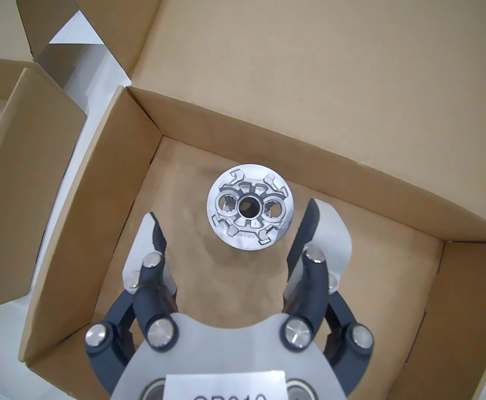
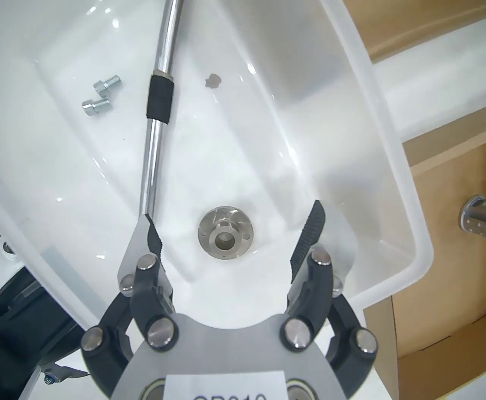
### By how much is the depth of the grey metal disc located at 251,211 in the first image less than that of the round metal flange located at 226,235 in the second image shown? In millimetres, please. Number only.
68

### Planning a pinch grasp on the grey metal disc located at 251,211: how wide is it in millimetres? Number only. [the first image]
55

